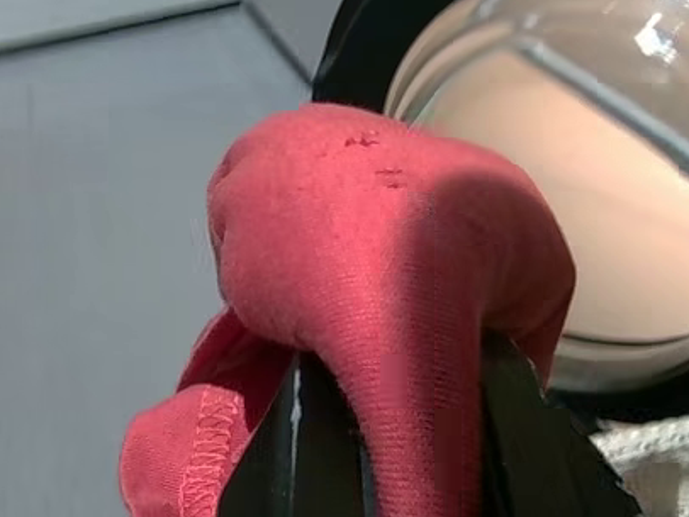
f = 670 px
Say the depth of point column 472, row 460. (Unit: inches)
3.1
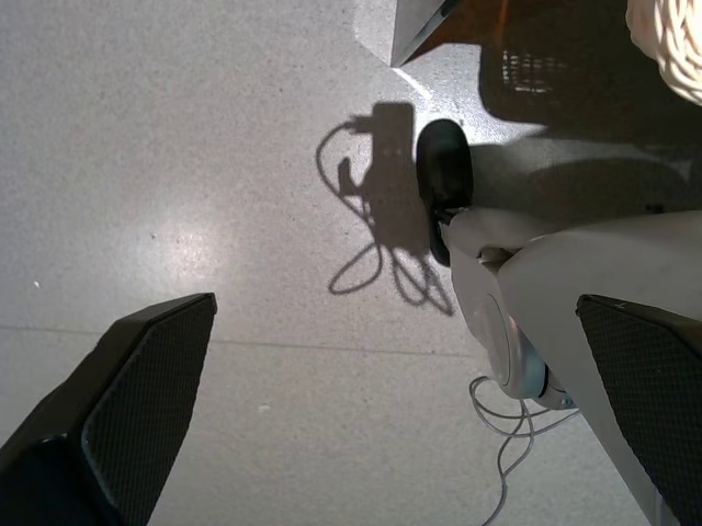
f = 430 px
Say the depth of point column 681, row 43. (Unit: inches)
7.0
